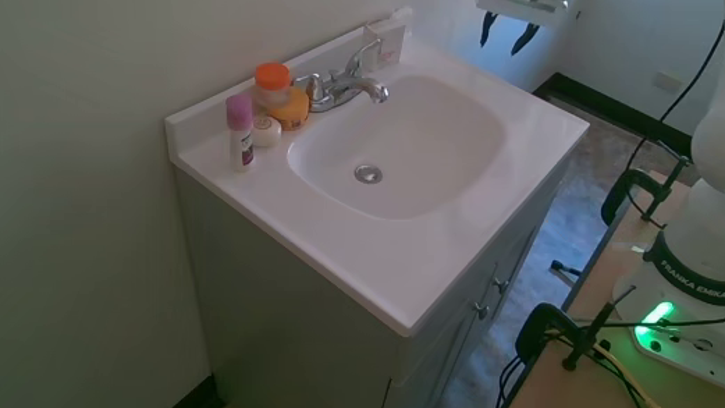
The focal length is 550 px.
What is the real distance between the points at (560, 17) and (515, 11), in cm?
9.7
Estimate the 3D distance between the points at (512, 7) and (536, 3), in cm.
5.0
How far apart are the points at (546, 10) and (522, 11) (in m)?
0.050
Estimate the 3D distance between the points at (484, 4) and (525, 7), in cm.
8.7
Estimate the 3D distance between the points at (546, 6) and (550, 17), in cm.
2.9
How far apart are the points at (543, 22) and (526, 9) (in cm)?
5.3
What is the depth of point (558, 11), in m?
1.181
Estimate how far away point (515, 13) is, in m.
1.194
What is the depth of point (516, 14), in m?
1.196
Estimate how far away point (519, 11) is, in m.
1.191
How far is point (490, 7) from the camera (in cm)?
118.8
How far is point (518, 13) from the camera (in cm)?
119.3
